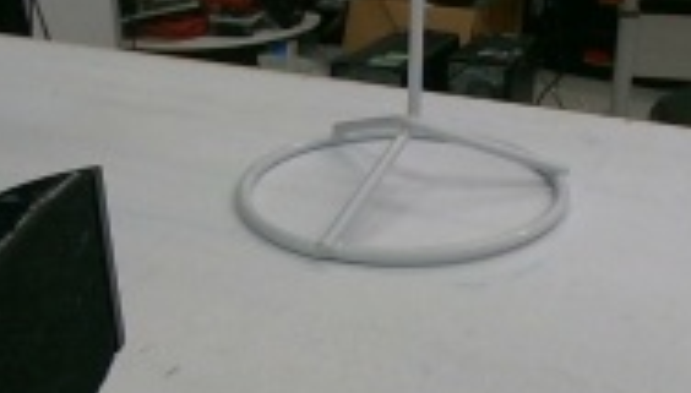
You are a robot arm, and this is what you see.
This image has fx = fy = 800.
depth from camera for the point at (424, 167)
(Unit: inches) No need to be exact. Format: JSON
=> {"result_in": 14}
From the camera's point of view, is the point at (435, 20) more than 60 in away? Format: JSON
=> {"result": true}
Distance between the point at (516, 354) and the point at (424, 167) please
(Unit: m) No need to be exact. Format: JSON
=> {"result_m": 0.15}
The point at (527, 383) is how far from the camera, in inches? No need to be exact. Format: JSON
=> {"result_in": 9}
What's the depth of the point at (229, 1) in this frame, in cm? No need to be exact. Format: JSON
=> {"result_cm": 248}
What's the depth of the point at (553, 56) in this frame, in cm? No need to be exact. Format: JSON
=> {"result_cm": 279}
